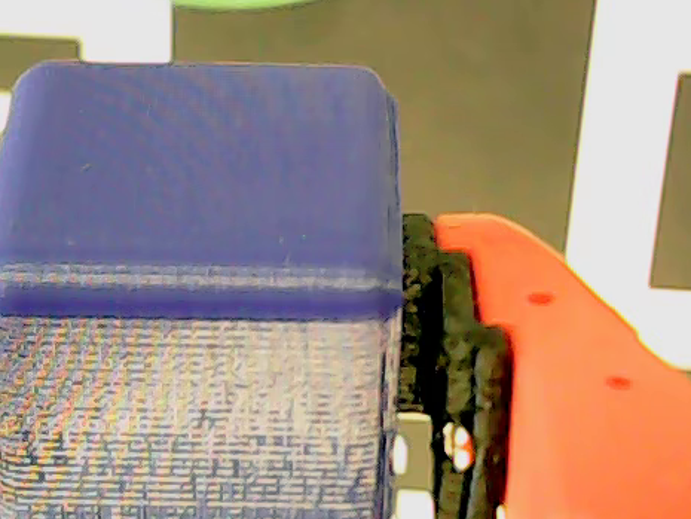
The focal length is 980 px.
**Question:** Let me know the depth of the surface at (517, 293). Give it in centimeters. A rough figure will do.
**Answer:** 11

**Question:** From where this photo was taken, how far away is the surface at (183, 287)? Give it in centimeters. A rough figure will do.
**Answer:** 10

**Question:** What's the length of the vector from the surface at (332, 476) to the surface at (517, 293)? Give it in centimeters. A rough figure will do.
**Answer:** 3

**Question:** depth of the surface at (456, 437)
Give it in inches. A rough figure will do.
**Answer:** 4

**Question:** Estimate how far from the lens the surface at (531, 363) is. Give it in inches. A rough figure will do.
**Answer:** 4

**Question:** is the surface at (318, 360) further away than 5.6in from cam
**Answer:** no

